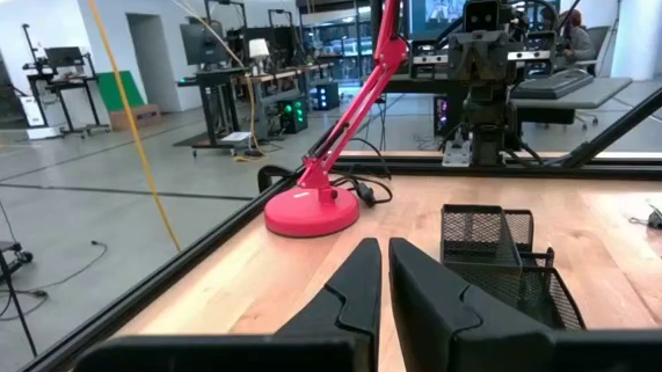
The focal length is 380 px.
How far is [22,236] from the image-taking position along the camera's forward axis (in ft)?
9.029

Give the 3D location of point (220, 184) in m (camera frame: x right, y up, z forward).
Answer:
(-0.990, 0.010, 3.424)

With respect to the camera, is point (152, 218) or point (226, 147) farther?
point (226, 147)

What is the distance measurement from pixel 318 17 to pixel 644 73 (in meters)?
4.044

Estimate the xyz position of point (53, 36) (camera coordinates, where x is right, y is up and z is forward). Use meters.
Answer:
(-3.553, 1.920, 4.897)

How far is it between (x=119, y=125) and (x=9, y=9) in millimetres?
1766

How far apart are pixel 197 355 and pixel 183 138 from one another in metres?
5.371

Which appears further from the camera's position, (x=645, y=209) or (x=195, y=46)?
(x=195, y=46)

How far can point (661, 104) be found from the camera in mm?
548

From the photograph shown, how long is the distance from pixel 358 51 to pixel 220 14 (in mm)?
1942

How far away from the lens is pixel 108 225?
2818mm

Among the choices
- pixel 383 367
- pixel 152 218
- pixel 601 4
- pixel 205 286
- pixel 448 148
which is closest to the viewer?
pixel 383 367

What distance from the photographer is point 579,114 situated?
3.393 ft

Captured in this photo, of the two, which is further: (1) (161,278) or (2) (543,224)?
(2) (543,224)

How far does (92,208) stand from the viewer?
318.5 centimetres

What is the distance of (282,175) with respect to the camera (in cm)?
72.4

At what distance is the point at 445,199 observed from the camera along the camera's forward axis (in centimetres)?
60.4

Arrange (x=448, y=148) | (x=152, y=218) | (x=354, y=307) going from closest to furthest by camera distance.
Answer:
(x=354, y=307) < (x=448, y=148) < (x=152, y=218)

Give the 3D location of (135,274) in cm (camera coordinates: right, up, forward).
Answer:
(-110.1, -49.6, 214.4)

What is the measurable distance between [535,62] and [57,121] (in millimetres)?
6384

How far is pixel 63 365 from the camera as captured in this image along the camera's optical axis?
1.113 ft

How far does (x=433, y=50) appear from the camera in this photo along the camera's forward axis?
1.730 feet

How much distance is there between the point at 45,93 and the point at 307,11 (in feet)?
12.138
